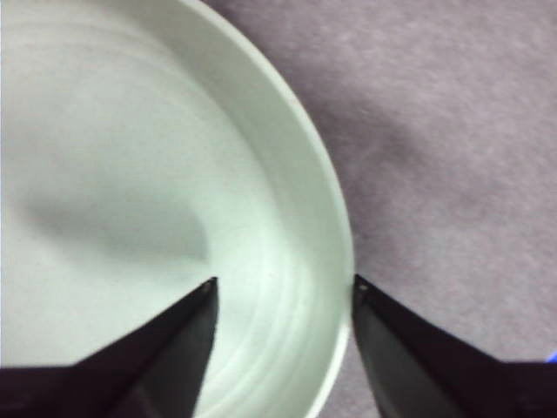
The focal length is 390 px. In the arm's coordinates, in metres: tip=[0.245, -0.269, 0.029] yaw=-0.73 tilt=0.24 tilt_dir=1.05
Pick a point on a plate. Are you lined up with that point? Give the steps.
Plate: pixel (130, 175)
Going straight down, the gripper lands at: (286, 278)
Error right in the picture: about -0.059 m
Error up in the picture: about 0.039 m
Picture right, in the arm's axes = (cos(yaw), sin(yaw)) = (cos(-0.73), sin(-0.73)) = (0.745, -0.667)
Picture up, in the arm's axes = (-sin(yaw), cos(yaw)) = (0.667, 0.745)
Move = error right * picture right + error up * picture up = -0.059 * (0.745, -0.667) + 0.039 * (0.667, 0.745) = (-0.018, 0.068) m
New position = tip + move = (0.245, -0.269) + (-0.018, 0.068) = (0.227, -0.201) m
Length of the move = sqrt((-0.018)^2 + 0.068^2) = 0.070 m
Lined up (within 0.02 m)? 0.070 >= 0.02, so no
